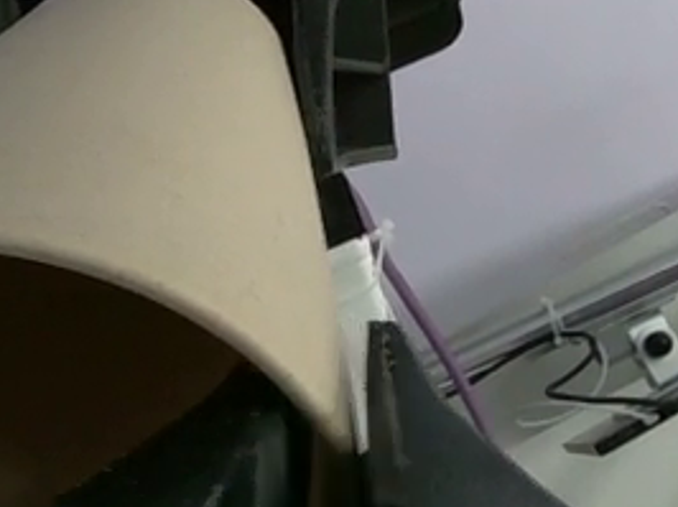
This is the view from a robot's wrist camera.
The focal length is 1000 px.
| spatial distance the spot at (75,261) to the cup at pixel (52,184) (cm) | 1.4 |
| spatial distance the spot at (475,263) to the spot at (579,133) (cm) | 14.9 |
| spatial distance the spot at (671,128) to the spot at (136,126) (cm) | 84.2 |
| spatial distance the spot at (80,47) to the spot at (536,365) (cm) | 80.8 |
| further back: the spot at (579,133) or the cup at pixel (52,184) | spot at (579,133) |
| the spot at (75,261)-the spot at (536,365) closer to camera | spot at (75,261) |
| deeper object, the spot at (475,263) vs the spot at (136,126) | spot at (475,263) |
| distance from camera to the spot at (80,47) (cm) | 15.0 |
